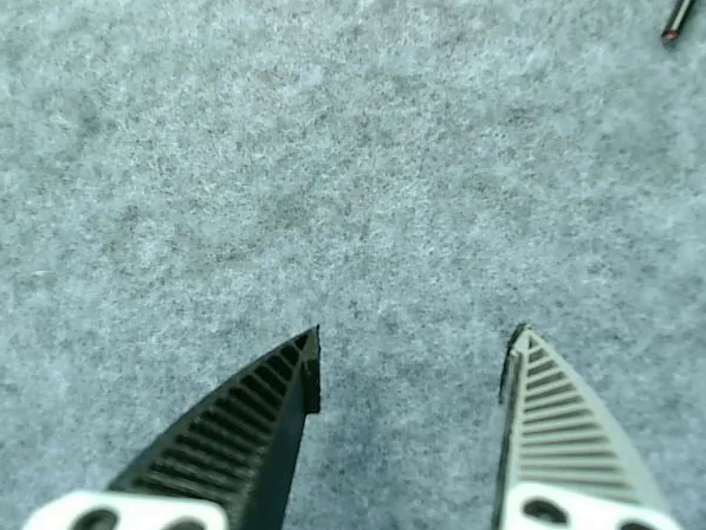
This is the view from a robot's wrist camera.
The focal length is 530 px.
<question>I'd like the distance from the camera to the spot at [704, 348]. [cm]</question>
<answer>12.2 cm from the camera.</answer>
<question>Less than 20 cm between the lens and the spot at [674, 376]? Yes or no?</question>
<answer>Yes</answer>
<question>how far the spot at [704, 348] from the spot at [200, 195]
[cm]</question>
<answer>12.8 cm or so.</answer>
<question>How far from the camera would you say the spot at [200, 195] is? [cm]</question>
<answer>Estimated at 14.2 cm.</answer>
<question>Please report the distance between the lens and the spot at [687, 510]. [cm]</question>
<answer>12.1 cm, roughly.</answer>
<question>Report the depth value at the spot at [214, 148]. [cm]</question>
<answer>14.2 cm or so.</answer>
